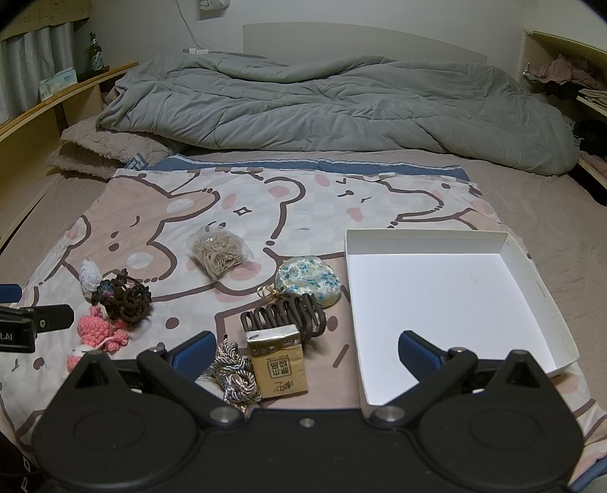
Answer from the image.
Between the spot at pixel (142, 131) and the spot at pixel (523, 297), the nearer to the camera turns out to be the spot at pixel (523, 297).
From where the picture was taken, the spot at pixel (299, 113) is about 0.755 m away.
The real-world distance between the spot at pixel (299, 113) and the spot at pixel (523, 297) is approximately 0.742 m.
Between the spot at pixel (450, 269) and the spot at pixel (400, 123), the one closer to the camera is the spot at pixel (450, 269).
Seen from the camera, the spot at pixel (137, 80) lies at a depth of 0.696 m.
